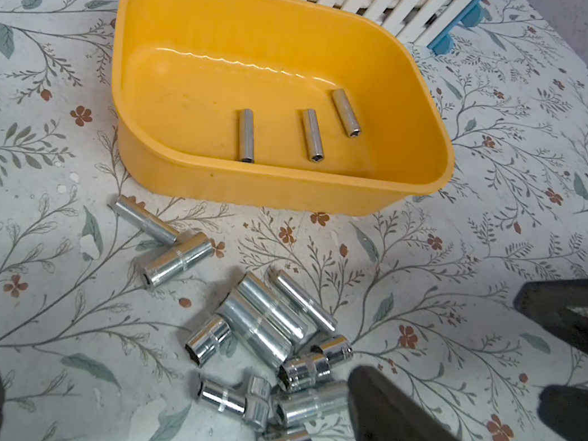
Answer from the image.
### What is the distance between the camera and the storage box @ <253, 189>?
24.2 cm

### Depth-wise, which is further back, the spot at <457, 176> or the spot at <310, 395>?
the spot at <457, 176>

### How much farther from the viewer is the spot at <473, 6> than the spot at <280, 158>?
13.6 cm

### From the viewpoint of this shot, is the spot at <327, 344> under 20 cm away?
nope

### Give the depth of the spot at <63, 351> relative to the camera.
18.6 cm

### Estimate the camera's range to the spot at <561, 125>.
53.3 cm

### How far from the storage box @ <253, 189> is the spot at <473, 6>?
34.8 cm

